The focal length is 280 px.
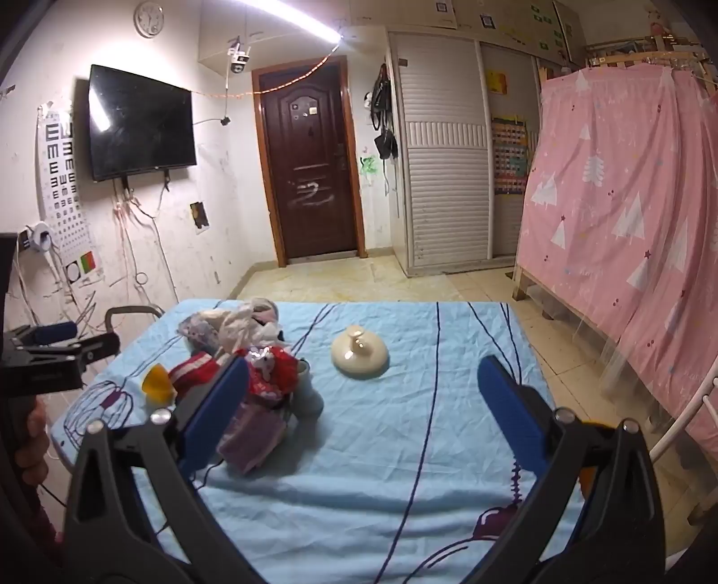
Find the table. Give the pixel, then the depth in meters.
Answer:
(404, 471), 0.169 meters

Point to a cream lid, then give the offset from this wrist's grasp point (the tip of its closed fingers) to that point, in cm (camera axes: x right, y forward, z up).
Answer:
[359, 355], offset (-0.6, 15.5, -4.0)

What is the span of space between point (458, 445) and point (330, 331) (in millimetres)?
215

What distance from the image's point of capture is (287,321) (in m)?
0.380

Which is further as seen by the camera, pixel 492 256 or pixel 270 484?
pixel 492 256

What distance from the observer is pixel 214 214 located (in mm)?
1909

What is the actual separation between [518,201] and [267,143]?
7.680 feet

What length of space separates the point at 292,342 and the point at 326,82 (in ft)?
8.810

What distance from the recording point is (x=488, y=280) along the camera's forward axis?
80.61 inches

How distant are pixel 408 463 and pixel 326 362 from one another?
152 millimetres

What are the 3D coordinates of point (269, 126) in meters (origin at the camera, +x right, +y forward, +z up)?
(-0.903, 2.224, 1.494)

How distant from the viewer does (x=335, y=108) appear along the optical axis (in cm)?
225.2

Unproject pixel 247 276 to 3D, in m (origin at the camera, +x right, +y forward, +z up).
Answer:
(-1.117, 2.499, 0.069)

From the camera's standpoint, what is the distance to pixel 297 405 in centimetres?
22.7

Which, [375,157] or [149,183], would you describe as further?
[375,157]

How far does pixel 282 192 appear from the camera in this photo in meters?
2.500

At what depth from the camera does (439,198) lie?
1978 millimetres

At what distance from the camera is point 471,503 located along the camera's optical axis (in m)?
0.132

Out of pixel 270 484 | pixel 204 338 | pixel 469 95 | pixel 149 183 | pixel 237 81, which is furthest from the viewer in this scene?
pixel 237 81
